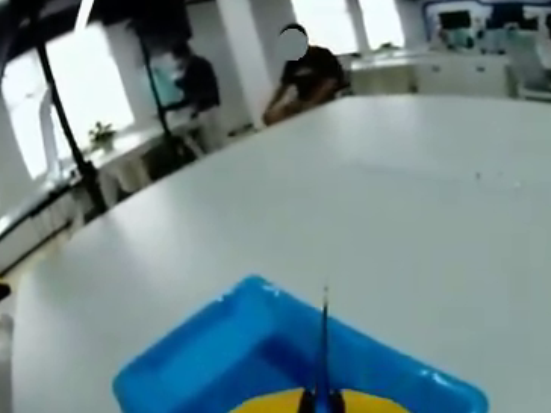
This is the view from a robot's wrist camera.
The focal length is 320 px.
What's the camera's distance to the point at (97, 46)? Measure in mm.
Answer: 3361 mm
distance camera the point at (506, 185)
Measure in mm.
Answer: 315 mm
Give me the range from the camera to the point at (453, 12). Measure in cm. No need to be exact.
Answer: 392 cm
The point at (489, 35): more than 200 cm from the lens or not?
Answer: Yes
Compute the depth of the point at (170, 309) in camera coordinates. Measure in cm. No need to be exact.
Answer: 30 cm
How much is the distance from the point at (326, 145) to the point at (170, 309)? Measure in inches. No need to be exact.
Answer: 18 in
